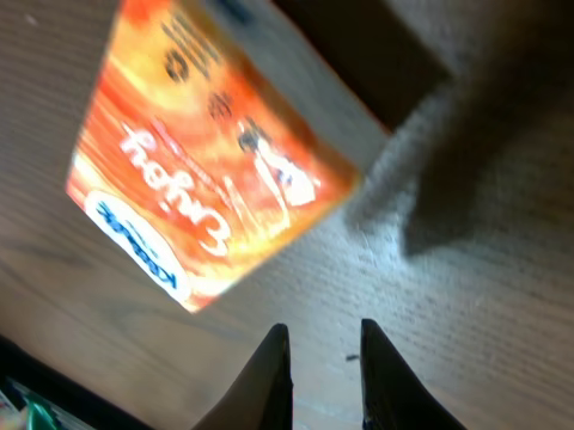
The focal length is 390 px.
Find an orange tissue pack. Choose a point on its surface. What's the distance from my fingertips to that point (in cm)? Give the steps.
Where the fingertips would meet: at (316, 355), depth ~ 9.5 cm
Orange tissue pack: at (207, 174), depth ~ 7.1 cm
Ahead = object depth - fingertip depth = 7.1 - 9.5 = -2.4 cm
Right of the fingertips ~ -2.0 cm
Down from the fingertips ~ -4.2 cm
Total distance = sqrt(ahead**2 + right**2 + down**2) = sqrt((-2.4)**2 + (-2.0)**2 + (-4.2)**2) = 5.2 cm
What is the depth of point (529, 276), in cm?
9.1
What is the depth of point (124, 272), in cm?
17.3
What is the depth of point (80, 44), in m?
0.10
